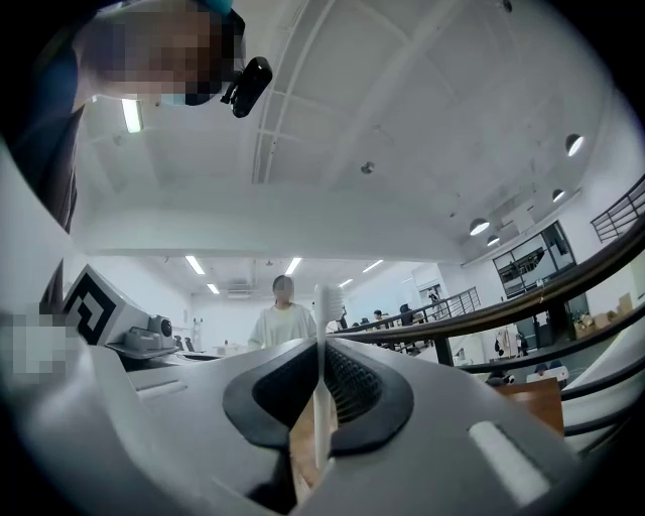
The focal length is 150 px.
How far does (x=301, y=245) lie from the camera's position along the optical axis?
2.139 meters

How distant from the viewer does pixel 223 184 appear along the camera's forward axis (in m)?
1.956

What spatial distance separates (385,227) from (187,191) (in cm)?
355.6

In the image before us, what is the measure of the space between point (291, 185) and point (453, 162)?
10.516 ft

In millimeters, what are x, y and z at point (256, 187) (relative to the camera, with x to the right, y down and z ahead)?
(-1035, -1117, 2135)

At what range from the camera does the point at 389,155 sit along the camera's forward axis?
2151 mm

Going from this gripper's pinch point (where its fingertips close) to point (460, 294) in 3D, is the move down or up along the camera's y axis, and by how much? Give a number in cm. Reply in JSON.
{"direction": "down", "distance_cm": 105.7}

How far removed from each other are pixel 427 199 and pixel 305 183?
2866mm

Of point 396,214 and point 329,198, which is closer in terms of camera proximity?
point 329,198

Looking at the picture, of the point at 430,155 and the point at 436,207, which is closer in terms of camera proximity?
the point at 430,155

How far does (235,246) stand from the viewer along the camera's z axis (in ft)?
5.743

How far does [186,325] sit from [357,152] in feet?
25.902

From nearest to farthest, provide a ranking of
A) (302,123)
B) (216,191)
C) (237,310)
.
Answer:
(302,123), (216,191), (237,310)

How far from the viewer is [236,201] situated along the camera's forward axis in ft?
6.421

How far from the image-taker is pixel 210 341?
4.983 meters

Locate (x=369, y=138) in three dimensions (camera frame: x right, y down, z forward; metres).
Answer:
(0.692, -1.811, 1.873)

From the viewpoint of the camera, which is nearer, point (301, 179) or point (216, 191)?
point (216, 191)

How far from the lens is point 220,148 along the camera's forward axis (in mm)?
1596

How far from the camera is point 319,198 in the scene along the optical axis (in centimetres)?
252.6

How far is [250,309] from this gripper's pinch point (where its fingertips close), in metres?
7.032

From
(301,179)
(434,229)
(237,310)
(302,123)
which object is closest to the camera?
(302,123)

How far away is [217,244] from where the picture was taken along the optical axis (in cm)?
166.7

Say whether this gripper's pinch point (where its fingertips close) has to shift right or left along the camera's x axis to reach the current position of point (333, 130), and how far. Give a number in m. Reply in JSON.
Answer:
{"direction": "right", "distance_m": 0.146}

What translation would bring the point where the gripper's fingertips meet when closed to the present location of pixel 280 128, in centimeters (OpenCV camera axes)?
(-54.5, -176.8, 148.3)

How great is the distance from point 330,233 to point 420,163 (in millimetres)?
2196

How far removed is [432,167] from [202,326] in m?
8.937

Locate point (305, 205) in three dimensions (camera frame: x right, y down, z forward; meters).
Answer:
(-0.276, -0.881, 2.369)
